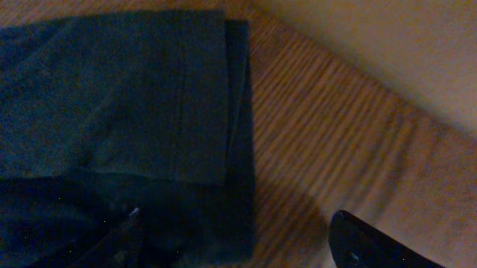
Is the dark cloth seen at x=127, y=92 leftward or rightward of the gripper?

left

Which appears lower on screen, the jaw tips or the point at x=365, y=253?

the point at x=365, y=253

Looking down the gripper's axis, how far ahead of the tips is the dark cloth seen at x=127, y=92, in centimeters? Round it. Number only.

4

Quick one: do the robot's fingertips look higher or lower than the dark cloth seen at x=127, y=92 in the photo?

lower

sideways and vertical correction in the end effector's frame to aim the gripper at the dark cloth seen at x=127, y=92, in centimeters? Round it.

5 left, then 4 up

